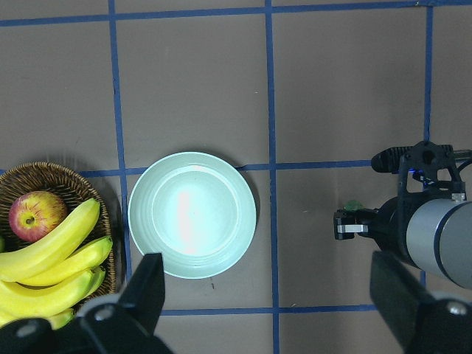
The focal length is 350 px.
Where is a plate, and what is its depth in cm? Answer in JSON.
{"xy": [192, 206], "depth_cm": 54.5}
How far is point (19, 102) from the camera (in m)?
0.539
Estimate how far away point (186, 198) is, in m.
0.544
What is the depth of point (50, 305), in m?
0.478
